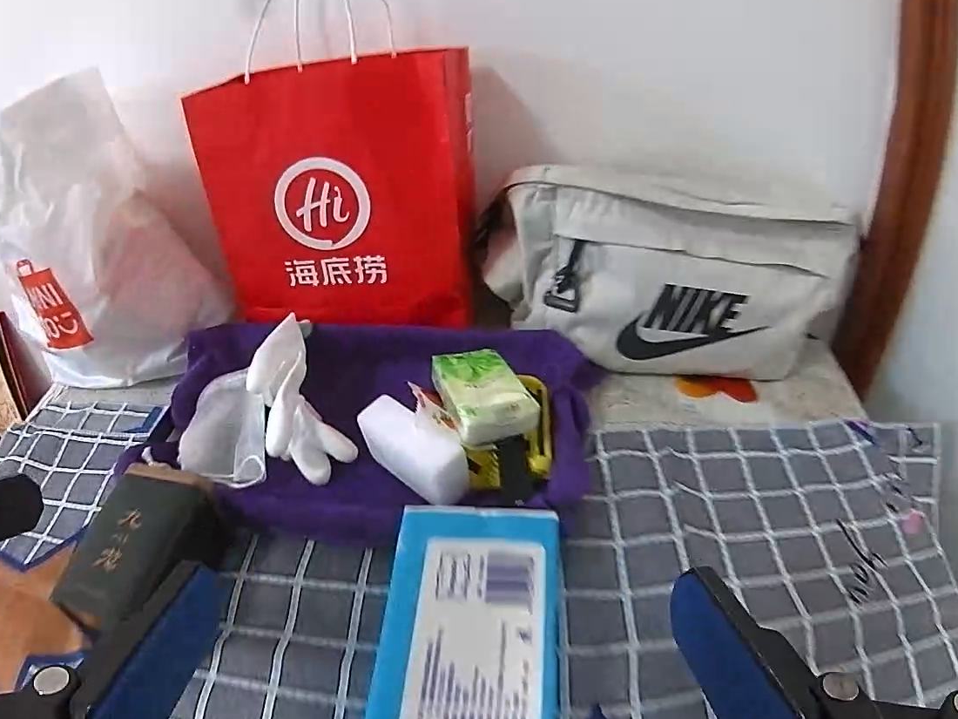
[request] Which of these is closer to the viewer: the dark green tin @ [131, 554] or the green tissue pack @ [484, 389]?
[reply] the dark green tin
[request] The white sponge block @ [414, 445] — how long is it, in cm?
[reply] 9.1 cm
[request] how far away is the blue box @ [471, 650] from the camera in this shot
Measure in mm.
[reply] 241 mm
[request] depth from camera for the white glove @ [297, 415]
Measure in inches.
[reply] 15.4 in
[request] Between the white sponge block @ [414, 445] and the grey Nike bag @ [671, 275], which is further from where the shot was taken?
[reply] the grey Nike bag
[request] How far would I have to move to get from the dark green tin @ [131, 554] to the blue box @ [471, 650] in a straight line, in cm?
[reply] 21.1 cm
